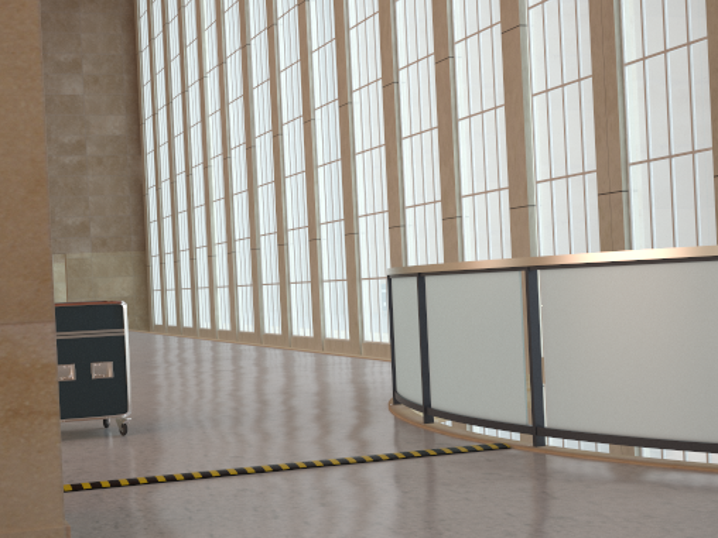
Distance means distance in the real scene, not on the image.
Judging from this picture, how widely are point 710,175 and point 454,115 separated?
9176 mm

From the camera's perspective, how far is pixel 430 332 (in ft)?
44.5

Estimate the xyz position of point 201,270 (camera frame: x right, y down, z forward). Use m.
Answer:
(-6.50, 0.06, 51.47)

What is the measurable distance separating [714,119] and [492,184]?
776 centimetres

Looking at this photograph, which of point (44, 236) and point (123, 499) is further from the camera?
point (123, 499)

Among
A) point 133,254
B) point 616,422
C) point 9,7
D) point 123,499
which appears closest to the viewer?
point 9,7

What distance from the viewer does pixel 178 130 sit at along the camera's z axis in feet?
179

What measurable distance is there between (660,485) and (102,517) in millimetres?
4112

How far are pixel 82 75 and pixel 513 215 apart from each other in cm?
4097

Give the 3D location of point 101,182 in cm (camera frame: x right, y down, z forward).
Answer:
(-1270, -424, 6150)

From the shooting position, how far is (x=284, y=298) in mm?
39918

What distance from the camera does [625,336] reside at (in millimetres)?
10538

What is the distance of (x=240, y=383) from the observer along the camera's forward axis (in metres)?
21.1

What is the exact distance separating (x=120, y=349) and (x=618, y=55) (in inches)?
431

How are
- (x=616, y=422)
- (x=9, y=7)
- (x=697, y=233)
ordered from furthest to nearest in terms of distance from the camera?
(x=697, y=233)
(x=616, y=422)
(x=9, y=7)

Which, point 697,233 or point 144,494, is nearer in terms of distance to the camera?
point 144,494

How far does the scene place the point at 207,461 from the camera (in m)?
11.7

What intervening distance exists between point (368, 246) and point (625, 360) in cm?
2258

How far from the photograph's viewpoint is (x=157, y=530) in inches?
331

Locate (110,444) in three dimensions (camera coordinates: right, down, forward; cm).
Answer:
(-267, 189, 1340)

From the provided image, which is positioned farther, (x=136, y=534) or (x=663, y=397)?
(x=663, y=397)

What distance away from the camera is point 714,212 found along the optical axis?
19.0 m

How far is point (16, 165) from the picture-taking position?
7795mm
